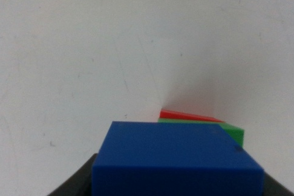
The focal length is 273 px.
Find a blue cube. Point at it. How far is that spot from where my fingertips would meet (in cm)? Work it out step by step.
Where the fingertips would meet: at (163, 179), depth ≈ 11.9 cm
Blue cube: at (178, 168), depth ≈ 8.5 cm
Forward = object depth − fingertip depth = 8.5 − 11.9 = -3.4 cm
Right of the fingertips ≈ 0.2 cm
Down from the fingertips ≈ -1.3 cm
Distance = √(forward² + right² + down²) = √((-3.4)² + 0.2² + (-1.3)²) = 3.6 cm
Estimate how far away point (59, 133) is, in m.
0.245
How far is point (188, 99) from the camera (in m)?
0.247
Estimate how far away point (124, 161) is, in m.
0.088
